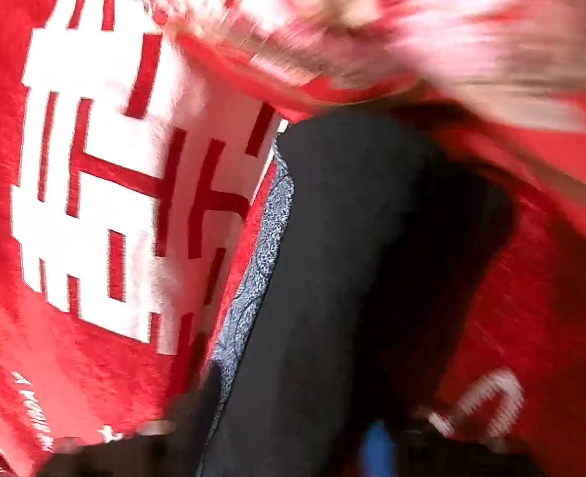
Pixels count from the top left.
Depth of the large white character at 100,172 from the viewer? Give it in mm.
Answer: 231 mm
